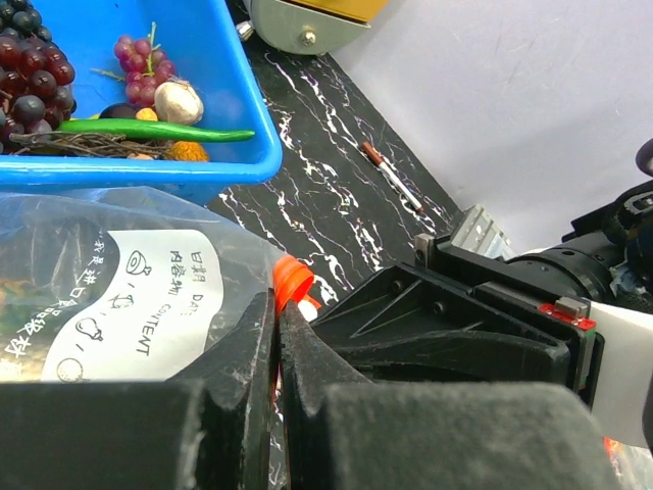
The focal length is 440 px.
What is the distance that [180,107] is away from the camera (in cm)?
41.8

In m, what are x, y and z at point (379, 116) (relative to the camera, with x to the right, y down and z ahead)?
(0.090, -0.224, 0.787)

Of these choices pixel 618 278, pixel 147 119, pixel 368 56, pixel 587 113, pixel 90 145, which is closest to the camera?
pixel 618 278

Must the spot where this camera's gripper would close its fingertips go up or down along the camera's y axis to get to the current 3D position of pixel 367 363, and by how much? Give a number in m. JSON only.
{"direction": "down", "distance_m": 0.034}

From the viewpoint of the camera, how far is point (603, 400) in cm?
18.2

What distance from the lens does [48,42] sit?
408 millimetres

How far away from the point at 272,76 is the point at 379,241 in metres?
0.291

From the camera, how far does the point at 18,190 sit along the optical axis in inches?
10.29

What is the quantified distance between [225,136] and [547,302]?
0.975 ft

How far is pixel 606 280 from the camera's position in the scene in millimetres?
231

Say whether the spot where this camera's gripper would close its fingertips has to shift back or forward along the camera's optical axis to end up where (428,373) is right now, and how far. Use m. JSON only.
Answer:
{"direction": "forward", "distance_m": 0.055}

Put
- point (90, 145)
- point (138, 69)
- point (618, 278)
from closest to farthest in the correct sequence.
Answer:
point (618, 278), point (90, 145), point (138, 69)

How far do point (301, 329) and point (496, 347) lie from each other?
102mm

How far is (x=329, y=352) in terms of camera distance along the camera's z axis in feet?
0.310

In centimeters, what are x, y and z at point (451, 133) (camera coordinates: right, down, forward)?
(21.6, -19.5, 79.6)

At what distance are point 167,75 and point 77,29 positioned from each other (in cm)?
12.0

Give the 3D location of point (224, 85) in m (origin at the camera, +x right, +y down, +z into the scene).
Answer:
(-0.101, -0.158, 0.429)

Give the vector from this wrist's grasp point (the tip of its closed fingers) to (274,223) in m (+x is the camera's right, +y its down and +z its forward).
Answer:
(-0.045, -0.046, 0.378)

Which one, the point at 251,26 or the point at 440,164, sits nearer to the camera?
the point at 251,26

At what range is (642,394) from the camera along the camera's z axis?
0.556 feet

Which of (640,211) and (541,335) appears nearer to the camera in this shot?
(541,335)

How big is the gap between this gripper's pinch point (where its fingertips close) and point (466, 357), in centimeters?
8.8

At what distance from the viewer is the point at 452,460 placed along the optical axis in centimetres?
3.1

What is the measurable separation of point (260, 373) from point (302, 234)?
18.33 inches

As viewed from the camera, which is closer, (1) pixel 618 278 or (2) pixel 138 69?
(1) pixel 618 278

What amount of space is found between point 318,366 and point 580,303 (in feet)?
0.440

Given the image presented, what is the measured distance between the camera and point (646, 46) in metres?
0.627
